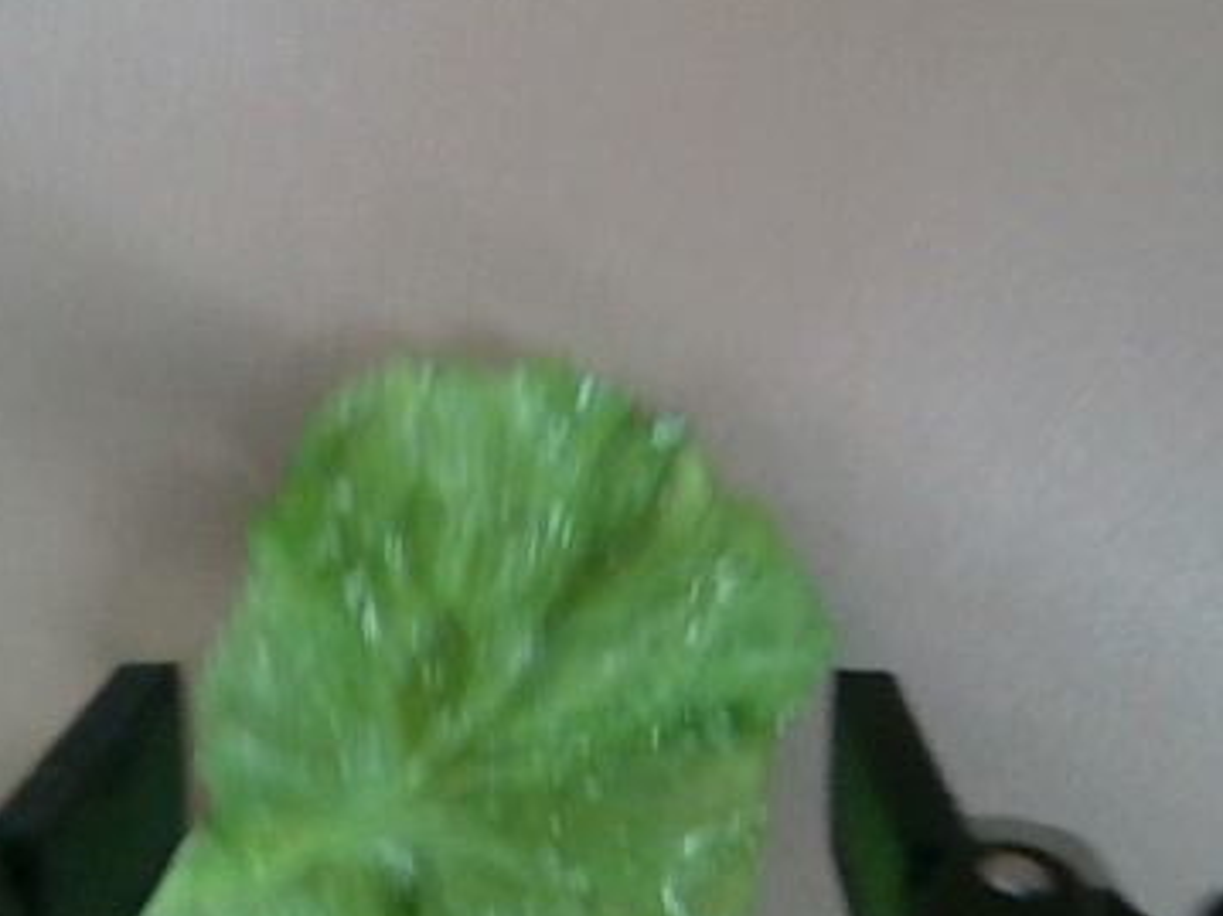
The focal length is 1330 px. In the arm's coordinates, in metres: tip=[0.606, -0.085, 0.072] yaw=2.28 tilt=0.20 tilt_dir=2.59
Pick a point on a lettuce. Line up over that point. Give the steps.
Lettuce: at (519, 655)
Where the gripper would land: (453, 609)
Offset right in the picture ≈ 0.011 m
Offset up in the picture ≈ -0.008 m
Picture right, in the arm's axes = (cos(yaw), sin(yaw)) = (cos(2.28), sin(2.28)) = (-0.651, 0.759)
Picture up, in the arm's axes = (-sin(yaw), cos(yaw)) = (-0.759, -0.651)
Move = offset right × picture right + offset up × picture up = 0.011 × (-0.651, 0.759) + (-0.008) × (-0.759, -0.651) = (-0.001, 0.014) m
New position = tip + move = (0.606, -0.085) + (-0.001, 0.014) = (0.605, -0.071) m
Distance to move = √((-0.001)² + 0.014²) = 0.014 m
Lined up before the move (within 0.02 m)? 0.014 < 0.02, so yes
